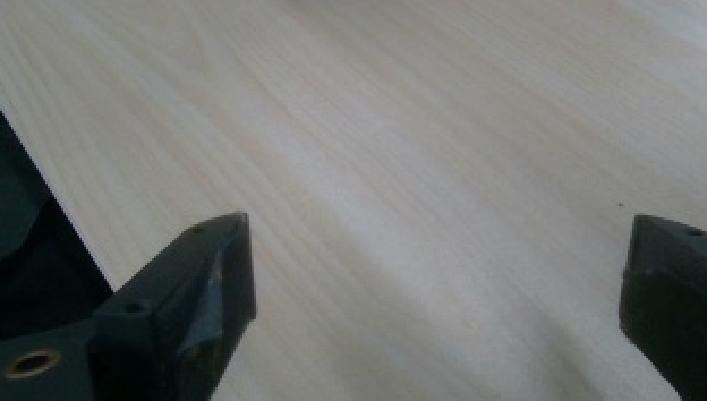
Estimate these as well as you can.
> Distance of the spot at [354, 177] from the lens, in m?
0.15 metres.
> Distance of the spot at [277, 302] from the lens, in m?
0.13 metres.
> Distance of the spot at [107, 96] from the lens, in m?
0.18 metres.
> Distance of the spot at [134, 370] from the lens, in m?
0.07 metres.
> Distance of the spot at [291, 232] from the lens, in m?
0.14 metres.
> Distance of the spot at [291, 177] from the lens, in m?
0.15 metres.
